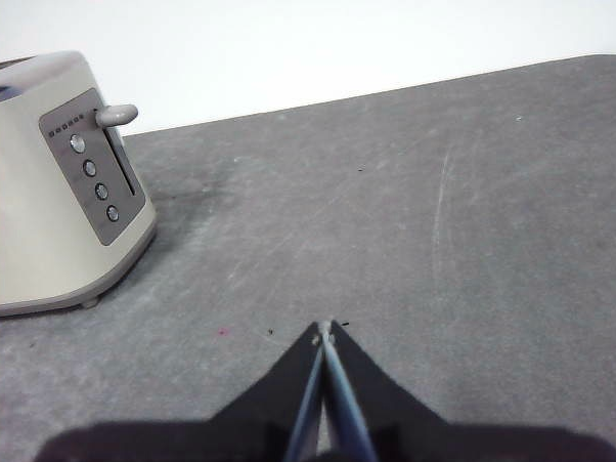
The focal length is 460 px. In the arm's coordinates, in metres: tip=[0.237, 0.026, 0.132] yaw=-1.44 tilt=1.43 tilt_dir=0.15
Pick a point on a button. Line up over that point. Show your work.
Button: pixel (78, 143)
Spot straight below the gripper: below the image
Error right in the image ~ -0.191 m
Error up in the image ~ 0.257 m
Image right, in the arm's axes = (cos(yaw), sin(yaw)) = (cos(-1.44), sin(-1.44)) = (0.130, -0.991)
Image up, in the arm's axes = (-sin(yaw), cos(yaw)) = (0.991, 0.130)
Move = error right * image right + error up * image up = -0.191 * (0.130, -0.991) + 0.257 * (0.991, 0.130) = (0.230, 0.223) m
Target = tip + move = (0.237, 0.026) + (0.230, 0.223) = (0.467, 0.249) m
Length of the move = sqrt(0.230**2 + 0.223**2) = 0.320 m
Lined up before the move (within 0.02 m)? 0.320 >= 0.02, so no
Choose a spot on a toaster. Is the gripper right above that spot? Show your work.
Toaster: pixel (74, 219)
Spot straight below the gripper: below the image
Error right in the image ~ -0.199 m
Error up in the image ~ 0.224 m
Image right, in the arm's axes = (cos(yaw), sin(yaw)) = (cos(-1.44), sin(-1.44)) = (0.130, -0.991)
Image up, in the arm's axes = (-sin(yaw), cos(yaw)) = (0.991, 0.130)
Move = error right * image right + error up * image up = -0.199 * (0.130, -0.991) + 0.224 * (0.991, 0.130) = (0.196, 0.226) m
Target = tip + move = (0.237, 0.026) + (0.196, 0.226) = (0.433, 0.252) m
Length of the move = sqrt(0.196**2 + 0.226**2) = 0.299 m
Lined up (within 0.02 m)? 0.299 >= 0.02, so no
